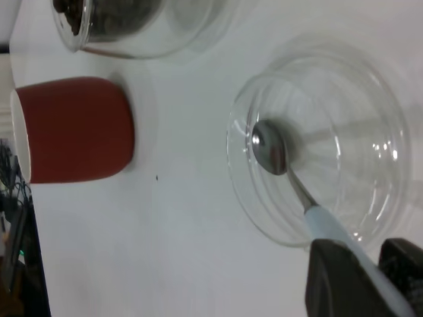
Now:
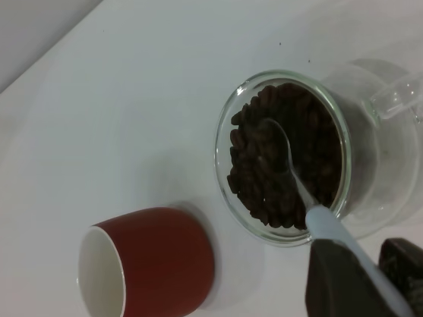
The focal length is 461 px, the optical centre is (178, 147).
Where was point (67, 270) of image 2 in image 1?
hidden
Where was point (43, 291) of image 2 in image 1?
[54, 189]
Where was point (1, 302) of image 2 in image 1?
[37, 207]
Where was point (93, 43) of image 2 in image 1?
out of view
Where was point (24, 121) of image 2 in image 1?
[30, 35]
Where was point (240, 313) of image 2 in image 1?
[149, 170]
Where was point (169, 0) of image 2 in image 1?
out of view
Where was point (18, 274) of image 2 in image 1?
hidden
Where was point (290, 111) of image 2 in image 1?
out of view
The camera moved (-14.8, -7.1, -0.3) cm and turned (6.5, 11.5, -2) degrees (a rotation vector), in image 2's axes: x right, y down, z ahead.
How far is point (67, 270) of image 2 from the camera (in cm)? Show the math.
In image 1: hidden, so can't triangulate
Estimated depth ≈ 61.1 cm
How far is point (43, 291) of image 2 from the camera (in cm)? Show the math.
In image 1: (54, 189)
Lens distortion: small
Corrected for the turn = (54, 189) rotated by (-6.5, -11.5, 2) degrees = (-58, 242)
Parallax in x = -58 - 43 = -101 px
Pixels from centre = -58 - 178 = -236 px
Depth = (focal length · move right - pixels from centre · move ahead) / parallax = (461 · (-14.8) - (-236) · (-0.3)) / (-101) = (-6822.8 - 70.8) / (-101) = -6893.6 / (-101) = 68.3 cm
